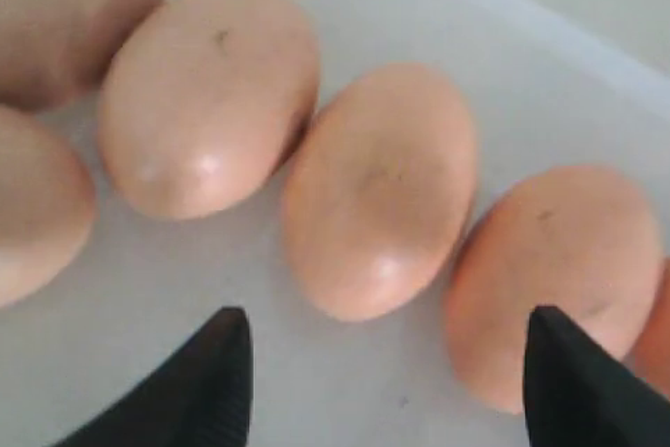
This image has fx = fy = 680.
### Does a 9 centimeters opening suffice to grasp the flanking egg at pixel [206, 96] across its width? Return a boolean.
True

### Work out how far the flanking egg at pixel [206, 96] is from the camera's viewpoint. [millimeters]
139 millimeters or so.

